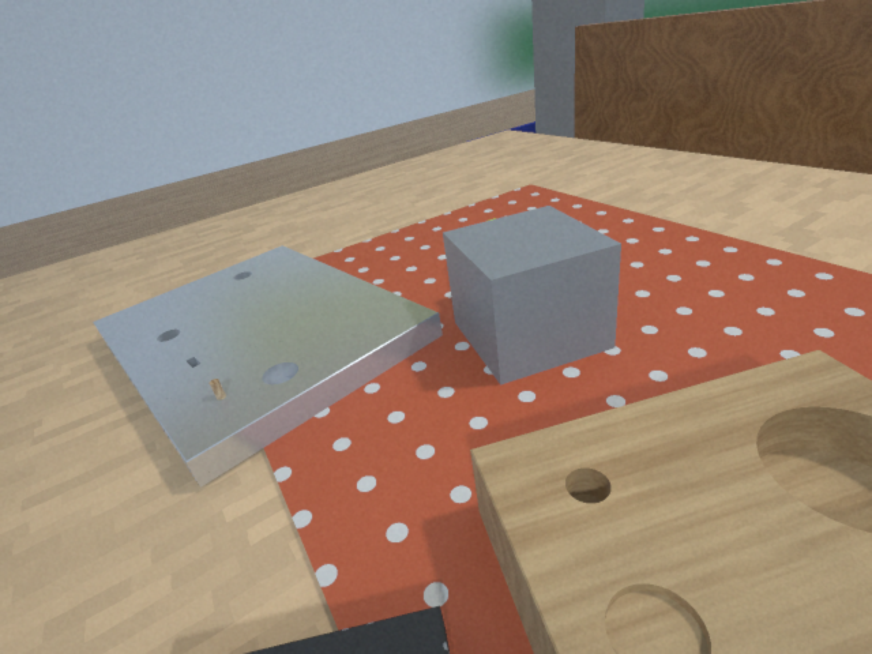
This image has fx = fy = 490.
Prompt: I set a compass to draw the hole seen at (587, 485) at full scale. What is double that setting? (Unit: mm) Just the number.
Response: 13

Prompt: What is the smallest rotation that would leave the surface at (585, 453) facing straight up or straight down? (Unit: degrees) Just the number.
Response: 0

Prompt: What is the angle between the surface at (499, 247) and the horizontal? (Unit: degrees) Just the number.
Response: 0

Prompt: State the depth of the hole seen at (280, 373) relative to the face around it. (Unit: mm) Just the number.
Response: 9

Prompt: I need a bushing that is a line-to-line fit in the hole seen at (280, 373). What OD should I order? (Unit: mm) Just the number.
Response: 18

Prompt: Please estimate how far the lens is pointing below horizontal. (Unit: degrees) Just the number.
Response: 32

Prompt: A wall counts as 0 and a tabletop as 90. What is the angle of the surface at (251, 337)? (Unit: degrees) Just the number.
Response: 90

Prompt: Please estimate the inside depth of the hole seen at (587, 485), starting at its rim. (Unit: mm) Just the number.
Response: 12

